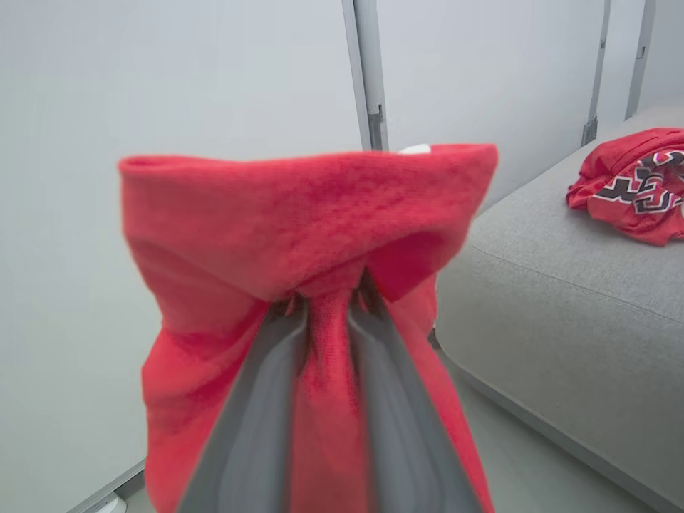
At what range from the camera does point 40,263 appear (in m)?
0.429

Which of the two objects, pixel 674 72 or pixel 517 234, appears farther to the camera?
pixel 674 72

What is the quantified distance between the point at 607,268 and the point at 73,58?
66.8 centimetres

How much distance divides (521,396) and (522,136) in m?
0.865

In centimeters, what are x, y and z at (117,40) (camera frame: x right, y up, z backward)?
(-27.4, 26.3, -39.9)

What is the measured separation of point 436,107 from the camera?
2.585 ft

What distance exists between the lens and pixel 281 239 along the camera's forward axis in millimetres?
73

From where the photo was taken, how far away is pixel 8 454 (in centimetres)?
48.0

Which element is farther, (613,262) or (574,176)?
(574,176)

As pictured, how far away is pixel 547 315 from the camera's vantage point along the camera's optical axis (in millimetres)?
431

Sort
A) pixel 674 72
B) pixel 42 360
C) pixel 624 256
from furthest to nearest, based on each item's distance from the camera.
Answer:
1. pixel 674 72
2. pixel 42 360
3. pixel 624 256

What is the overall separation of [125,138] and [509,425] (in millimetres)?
760

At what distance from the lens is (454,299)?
0.558 meters

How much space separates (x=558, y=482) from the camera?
537mm

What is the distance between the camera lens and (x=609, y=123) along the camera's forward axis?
1.297 m

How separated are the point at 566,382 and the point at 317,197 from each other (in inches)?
19.49

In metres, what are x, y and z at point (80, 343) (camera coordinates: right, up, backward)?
(-0.380, -0.126, -0.493)

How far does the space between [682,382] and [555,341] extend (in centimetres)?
12.2

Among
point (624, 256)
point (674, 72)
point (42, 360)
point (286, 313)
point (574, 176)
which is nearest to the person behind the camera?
point (286, 313)

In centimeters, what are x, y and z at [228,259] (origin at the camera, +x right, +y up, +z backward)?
(-2.4, -0.1, -7.4)

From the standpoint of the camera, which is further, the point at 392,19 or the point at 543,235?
the point at 392,19

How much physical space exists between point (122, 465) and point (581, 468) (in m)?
0.767

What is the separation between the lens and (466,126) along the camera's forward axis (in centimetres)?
88.1
